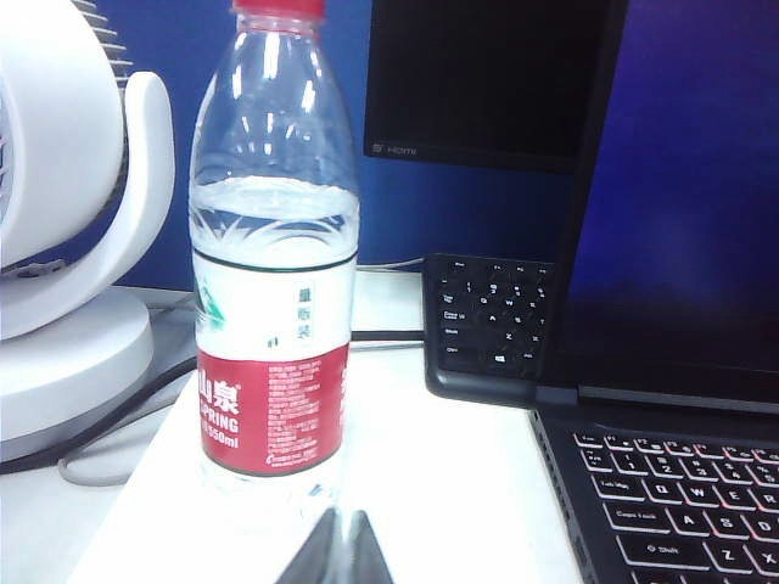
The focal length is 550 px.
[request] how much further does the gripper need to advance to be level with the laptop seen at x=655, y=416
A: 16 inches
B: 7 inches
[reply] B
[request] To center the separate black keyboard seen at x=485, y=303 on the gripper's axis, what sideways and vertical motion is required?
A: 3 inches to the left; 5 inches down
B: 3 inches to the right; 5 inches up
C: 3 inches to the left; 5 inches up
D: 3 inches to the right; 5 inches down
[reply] D
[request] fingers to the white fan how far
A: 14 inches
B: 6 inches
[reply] A
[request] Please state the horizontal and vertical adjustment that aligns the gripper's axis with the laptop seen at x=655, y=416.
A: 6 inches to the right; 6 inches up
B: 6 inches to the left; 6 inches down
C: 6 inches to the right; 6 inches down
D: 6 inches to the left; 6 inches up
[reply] C
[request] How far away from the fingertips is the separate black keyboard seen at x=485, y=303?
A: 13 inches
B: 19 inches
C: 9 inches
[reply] A
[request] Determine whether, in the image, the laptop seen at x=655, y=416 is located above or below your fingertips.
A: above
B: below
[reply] A
